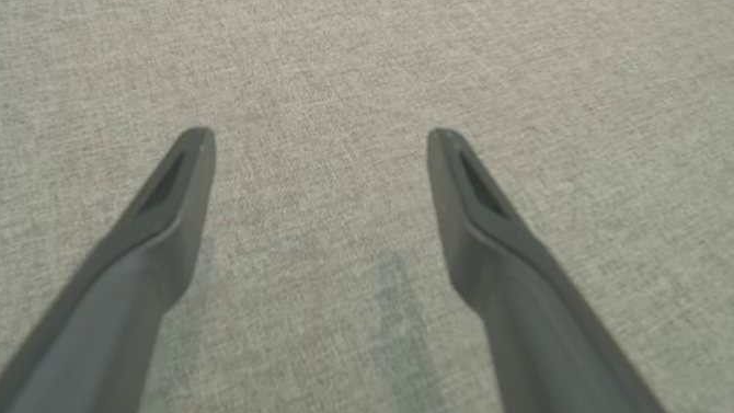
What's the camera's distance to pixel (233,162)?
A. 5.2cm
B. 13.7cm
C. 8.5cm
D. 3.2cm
B
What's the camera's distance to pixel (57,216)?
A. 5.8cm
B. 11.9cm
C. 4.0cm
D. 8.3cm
B
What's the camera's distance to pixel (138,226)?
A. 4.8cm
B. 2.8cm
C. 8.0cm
C
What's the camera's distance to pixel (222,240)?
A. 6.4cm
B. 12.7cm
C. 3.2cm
B
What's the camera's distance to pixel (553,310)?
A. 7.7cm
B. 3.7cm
A
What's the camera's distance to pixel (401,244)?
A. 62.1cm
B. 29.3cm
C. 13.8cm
C
